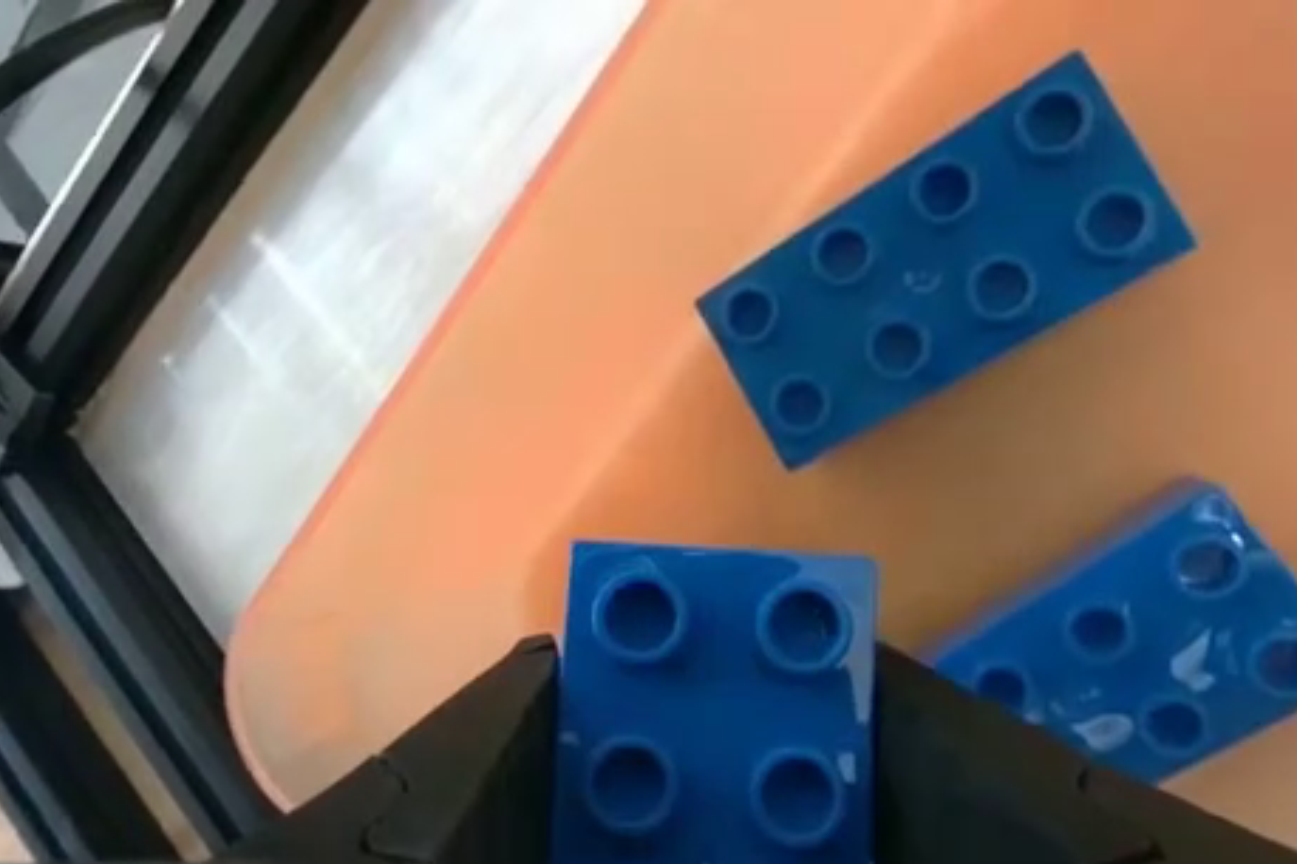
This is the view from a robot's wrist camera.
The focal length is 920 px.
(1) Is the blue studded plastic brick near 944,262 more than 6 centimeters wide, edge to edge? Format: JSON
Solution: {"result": false}
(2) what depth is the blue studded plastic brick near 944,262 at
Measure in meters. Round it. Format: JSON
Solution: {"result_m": 0.13}
